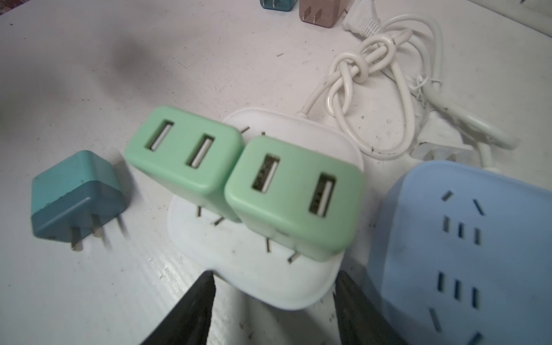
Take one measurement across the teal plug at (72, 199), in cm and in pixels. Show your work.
True span ~ 4.9 cm
Edges: (53, 166), (91, 232)
Apparent span = sqrt((91 - 53)**2 + (232 - 166)**2) = 76 px
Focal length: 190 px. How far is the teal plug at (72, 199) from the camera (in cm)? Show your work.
Distance = focal length * true span / apparent span = 190 * 4.9 / 76 = 12.3 cm
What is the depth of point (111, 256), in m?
0.130
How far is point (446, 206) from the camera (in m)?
0.095
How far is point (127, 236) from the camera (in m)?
0.134
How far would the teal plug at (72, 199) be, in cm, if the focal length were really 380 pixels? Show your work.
Distance = focal length * true span / apparent span = 380 * 4.9 / 76 = 24.5 cm
